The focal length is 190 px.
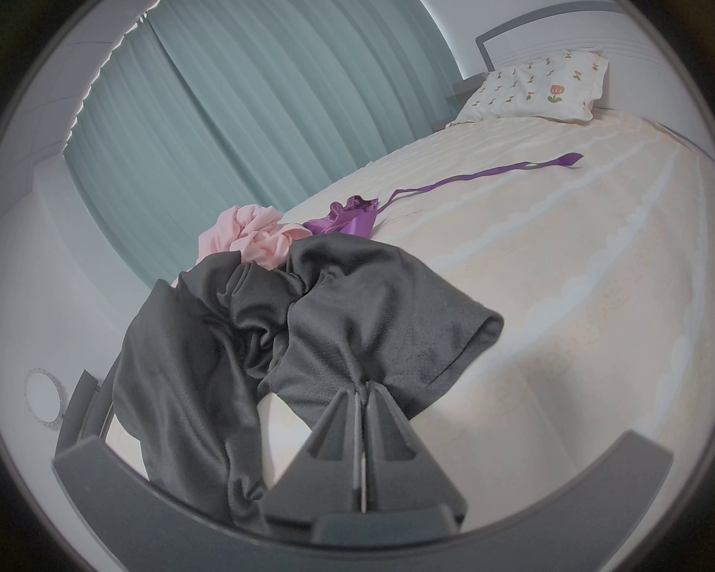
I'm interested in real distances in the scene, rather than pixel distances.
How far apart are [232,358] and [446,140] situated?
74.5cm

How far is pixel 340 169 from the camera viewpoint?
3.713ft

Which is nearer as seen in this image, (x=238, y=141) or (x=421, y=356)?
(x=421, y=356)

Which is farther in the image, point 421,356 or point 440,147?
point 440,147

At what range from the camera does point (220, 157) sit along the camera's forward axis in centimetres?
95.4

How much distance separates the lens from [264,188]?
114.1 centimetres

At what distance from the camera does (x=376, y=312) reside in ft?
0.372

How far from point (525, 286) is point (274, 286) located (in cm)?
19.0

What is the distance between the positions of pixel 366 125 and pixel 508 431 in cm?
139.5

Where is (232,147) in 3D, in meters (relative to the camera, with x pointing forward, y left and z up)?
(0.939, 0.801, 0.893)

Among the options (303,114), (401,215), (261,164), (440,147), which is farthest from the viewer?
(261,164)

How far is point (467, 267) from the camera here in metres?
0.122

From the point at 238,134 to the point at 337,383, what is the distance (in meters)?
1.481

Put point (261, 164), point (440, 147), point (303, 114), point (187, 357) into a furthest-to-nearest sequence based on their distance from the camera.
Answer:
point (261, 164)
point (303, 114)
point (440, 147)
point (187, 357)

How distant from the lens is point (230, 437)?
0.086 meters

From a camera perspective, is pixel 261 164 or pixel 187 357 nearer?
pixel 187 357

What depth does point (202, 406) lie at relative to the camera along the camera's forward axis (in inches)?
3.38

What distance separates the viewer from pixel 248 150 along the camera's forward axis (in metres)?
0.974

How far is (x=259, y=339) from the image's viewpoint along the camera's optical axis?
0.153 m

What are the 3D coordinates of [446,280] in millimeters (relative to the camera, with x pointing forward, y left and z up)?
(123, -61, 4)

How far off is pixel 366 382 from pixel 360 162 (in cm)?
133.0

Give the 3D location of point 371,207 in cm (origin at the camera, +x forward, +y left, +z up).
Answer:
(29.0, -2.3, 12.2)

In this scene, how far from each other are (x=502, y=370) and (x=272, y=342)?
0.162 m
